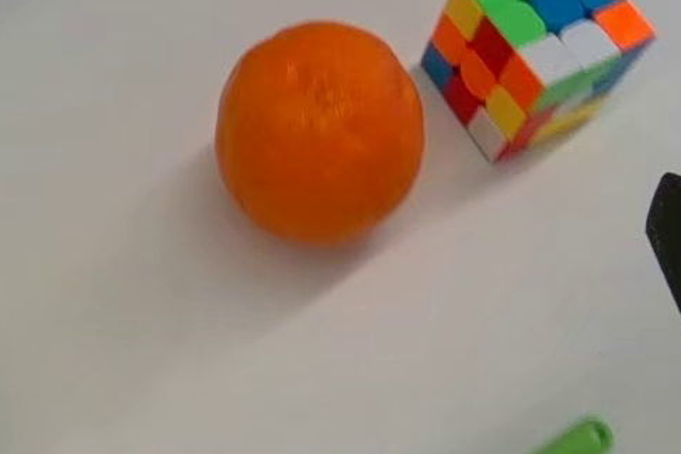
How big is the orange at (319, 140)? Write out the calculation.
True span ≈ 7.6 cm
Endpoints: (319, 21), (319, 243)
Span in pixels = 243 - 21 = 222 px
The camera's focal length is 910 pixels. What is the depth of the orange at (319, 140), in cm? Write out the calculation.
Depth = focal length · true span / span in pixels = 910 · 7.6 / 222 = 31.2 cm
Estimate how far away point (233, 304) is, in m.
0.34
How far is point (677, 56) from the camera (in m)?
0.41
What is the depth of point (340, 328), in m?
0.34
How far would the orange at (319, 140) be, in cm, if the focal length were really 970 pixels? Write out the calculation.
Depth = focal length · true span / span in pixels = 970 · 7.6 / 222 = 33.2 cm
